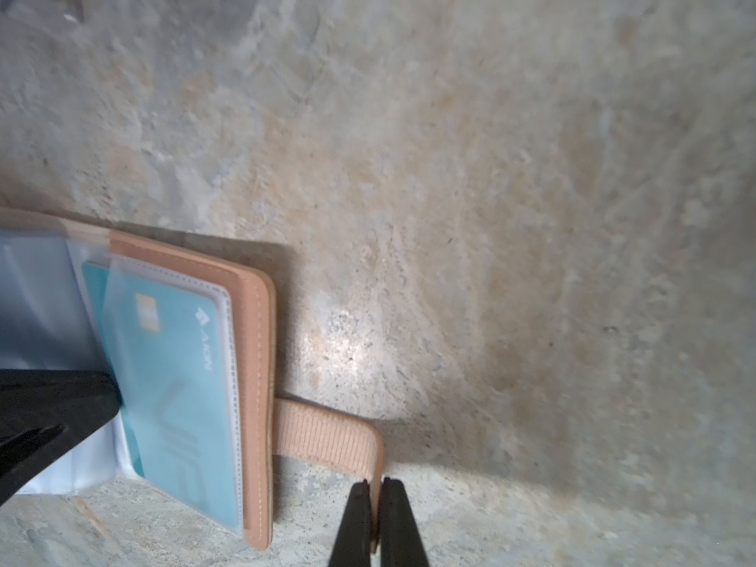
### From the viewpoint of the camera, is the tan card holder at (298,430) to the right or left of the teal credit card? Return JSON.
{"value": "right"}

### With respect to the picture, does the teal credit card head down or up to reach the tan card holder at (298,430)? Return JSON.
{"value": "down"}

